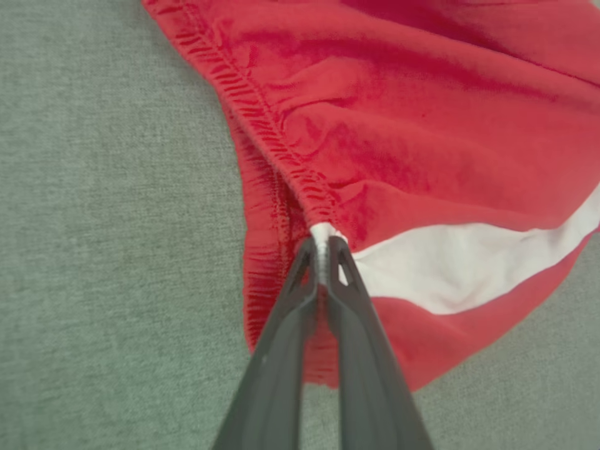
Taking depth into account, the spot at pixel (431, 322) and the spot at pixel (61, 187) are 156 millimeters apart.
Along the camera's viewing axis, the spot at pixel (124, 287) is 112 millimeters out.
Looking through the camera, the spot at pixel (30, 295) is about 105 millimeters away.
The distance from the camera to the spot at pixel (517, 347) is 157 millimeters.
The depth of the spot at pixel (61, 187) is 114 millimeters.
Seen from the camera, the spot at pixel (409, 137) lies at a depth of 137 millimeters.
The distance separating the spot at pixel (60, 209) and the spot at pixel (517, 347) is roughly 226 millimeters.
